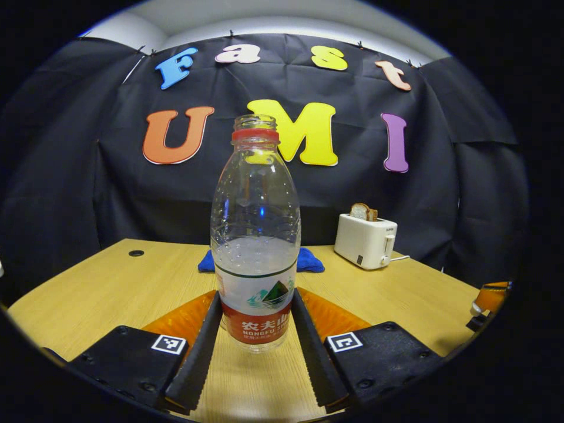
Between the folded blue cloth at pixel 309,260 and the red-and-white label at pixel 255,304, which is at greater depth? Reply in plain English. It would be the folded blue cloth.
Depth reading at the spot at 176,191? Give it in inches. Reply in plain English. That's 22.3 in.
Which is farther from the spot the photo was taken from, the spot at 267,233 or the spot at 311,270? Reply in plain English. The spot at 311,270 is the farther one.
depth of the spot at 103,261
Give it in inches. Reply in plain English. Close to 12.6 in.
